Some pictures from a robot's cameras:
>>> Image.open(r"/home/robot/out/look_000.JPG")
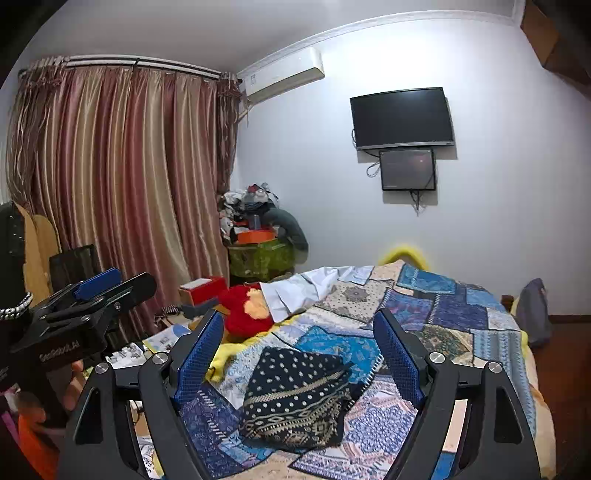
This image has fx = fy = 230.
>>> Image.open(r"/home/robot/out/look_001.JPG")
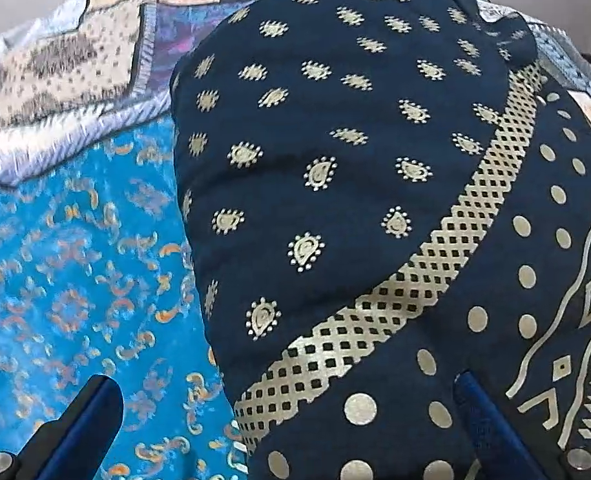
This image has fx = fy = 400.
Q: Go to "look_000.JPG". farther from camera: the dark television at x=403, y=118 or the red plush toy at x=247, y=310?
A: dark television
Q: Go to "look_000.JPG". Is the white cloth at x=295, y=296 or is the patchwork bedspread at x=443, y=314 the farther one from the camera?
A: white cloth
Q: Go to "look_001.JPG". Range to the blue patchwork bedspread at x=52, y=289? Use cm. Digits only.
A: 24
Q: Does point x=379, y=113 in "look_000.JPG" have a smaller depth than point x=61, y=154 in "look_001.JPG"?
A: No
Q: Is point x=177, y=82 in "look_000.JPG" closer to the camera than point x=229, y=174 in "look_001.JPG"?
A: No
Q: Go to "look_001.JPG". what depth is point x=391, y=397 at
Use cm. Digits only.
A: 9
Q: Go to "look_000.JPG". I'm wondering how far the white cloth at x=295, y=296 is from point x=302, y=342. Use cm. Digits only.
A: 30
